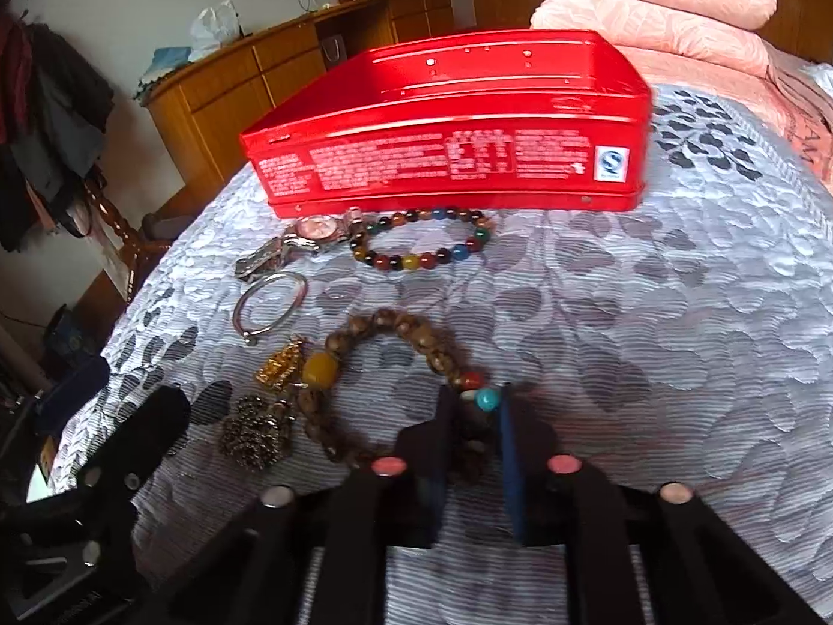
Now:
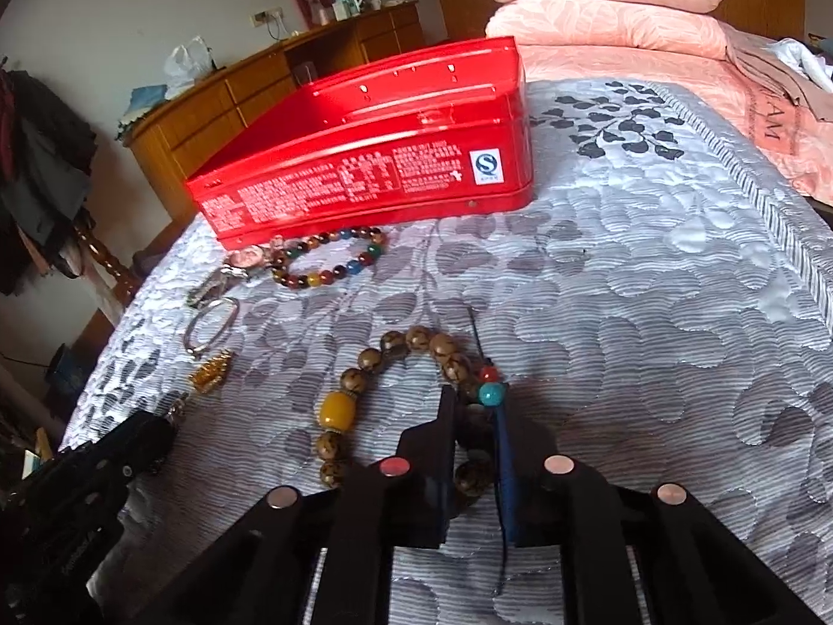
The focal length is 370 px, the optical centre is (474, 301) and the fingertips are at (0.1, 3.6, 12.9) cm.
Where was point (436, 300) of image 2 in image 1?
[566, 299]
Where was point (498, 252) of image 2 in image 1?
[619, 254]
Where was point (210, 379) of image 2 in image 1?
[281, 372]
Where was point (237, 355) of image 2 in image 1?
[311, 343]
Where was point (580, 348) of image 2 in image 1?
[715, 359]
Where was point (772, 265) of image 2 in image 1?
out of view
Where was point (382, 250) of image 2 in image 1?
[489, 237]
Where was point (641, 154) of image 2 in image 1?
[726, 171]
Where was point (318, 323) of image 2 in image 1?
[425, 314]
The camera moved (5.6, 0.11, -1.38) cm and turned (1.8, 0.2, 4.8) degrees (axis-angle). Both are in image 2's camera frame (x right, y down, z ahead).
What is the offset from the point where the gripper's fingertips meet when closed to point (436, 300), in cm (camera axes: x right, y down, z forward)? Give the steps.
Match in image 1: (566, 299)
Lens distortion: small
Without the rotation = (566, 299) rotated by (-1.8, -0.2, -4.8) degrees = (565, 303)
Parallax in x = 565 - 436 = 129 px
Pixels from centre = 565 - 474 = 91 px
Depth = (focal length · move right - pixels from centre · move ahead) / parallax = (370 · 5.6 - 91 · (-1.38)) / 129 = (2072 - (-125.58)) / 129 = 2197.58 / 129 = 17.0 cm
Right of the camera = (x - centre x) · depth / focal length = (436 - 474) · 17.0 / 370 = -1.7 cm
Down from the camera = (y - centre y) · depth / focal length = (300 - 301) · 17.0 / 370 = 0.0 cm
From the fingertips = (right, down, depth) - fingertips = (-1.7, 0.0, 17.0) - (0.1, 3.6, 12.9) = (-1.8, -3.6, 4.1) cm
Is that point where the fingertips would close? no
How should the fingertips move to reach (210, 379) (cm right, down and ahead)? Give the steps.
Match in image 1: (281, 372)
Lens distortion: too large to triangulate
Estimated depth ≈ 15.3 cm
Right of the camera ≈ -13.7 cm
Down from the camera ≈ 4.1 cm
From the fingertips = (right, down, depth) - fingertips = (-13.7, 4.1, 15.3) - (0.1, 3.6, 12.9) = (-13.8, 0.5, 2.4) cm
Is that point where the fingertips would close? no
